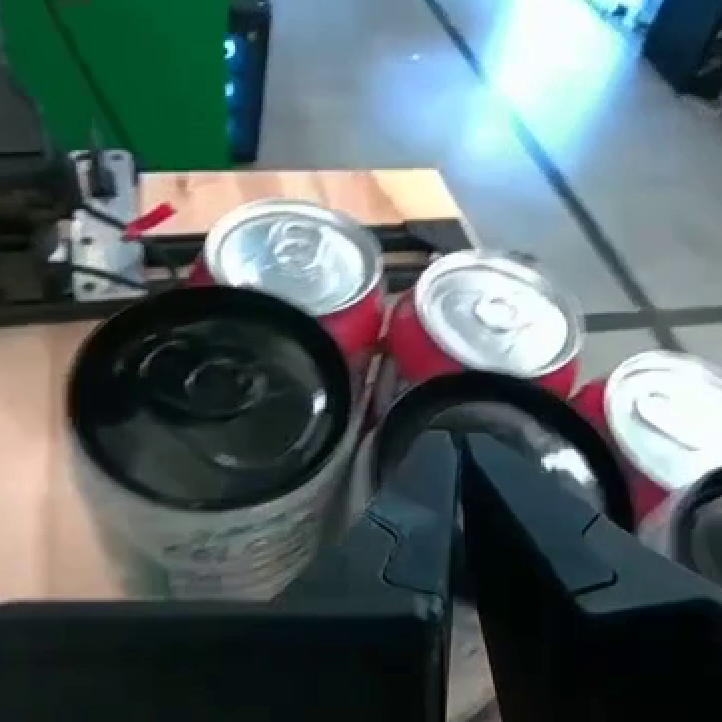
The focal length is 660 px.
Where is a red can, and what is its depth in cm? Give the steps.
Pixel: (285, 249)
Endpoints: (221, 219), (382, 322)
Size in pixels = √((382 − 221)² + (322 − 219)²) = 191 px
Real size ≈ 6.0 cm
Depth = focal length × real size ÷ size in pixels = 660 × 6.0 ÷ 191 = 20.7 cm
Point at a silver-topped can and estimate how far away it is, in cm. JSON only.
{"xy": [664, 408], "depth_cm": 20.0}
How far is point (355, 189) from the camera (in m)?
0.683
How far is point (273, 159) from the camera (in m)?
2.111
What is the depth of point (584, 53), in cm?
319.3
